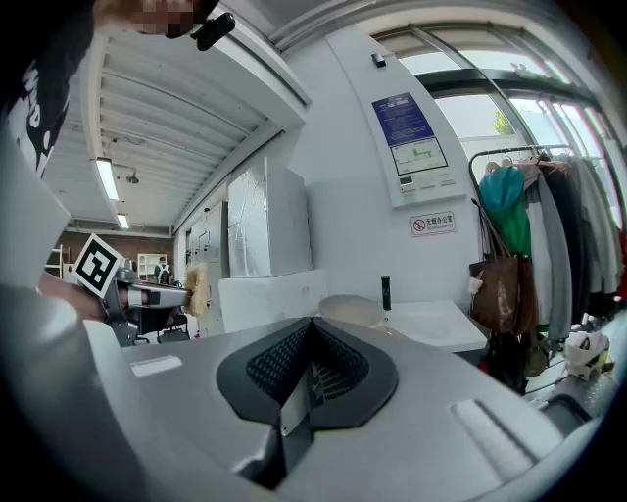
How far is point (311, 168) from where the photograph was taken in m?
1.091

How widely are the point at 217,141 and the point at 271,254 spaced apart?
187.4 centimetres

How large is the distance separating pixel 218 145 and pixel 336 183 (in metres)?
1.745

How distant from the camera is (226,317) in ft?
2.491

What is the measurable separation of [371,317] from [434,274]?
41.1 cm

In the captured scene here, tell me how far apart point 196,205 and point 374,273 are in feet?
10.848

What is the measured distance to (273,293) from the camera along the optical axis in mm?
592

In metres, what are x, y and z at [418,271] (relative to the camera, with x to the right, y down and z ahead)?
(0.567, 0.125, 0.705)

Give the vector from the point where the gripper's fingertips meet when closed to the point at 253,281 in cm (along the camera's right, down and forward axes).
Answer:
(-26.5, 9.7, 51.6)

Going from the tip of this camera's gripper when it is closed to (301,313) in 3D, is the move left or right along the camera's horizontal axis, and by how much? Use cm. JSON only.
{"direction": "left", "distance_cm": 6.0}

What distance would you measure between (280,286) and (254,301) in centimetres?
13.8

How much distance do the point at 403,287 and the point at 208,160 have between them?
272.8 centimetres

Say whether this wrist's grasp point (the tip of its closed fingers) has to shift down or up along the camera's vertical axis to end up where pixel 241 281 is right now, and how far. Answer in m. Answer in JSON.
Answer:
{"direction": "down", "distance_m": 0.111}

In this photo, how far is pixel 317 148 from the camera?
106.3 cm

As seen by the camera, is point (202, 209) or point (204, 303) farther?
point (202, 209)

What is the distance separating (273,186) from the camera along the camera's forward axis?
2.501 feet

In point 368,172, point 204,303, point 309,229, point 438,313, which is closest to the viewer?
point 204,303

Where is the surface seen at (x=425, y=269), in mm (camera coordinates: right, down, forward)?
(598, 113, 685)

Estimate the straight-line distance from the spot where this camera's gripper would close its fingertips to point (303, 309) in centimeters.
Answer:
67.9

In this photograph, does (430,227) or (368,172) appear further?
(368,172)

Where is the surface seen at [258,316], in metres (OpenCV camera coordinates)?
(-0.248, 0.300, 0.598)

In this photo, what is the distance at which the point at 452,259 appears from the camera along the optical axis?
61.0 centimetres

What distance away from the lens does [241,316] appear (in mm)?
670

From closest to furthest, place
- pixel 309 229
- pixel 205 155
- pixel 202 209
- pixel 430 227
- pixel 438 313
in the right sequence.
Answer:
pixel 438 313
pixel 430 227
pixel 309 229
pixel 205 155
pixel 202 209

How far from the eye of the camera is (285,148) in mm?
1257

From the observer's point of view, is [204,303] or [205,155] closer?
[204,303]

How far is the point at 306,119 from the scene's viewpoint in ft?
3.759
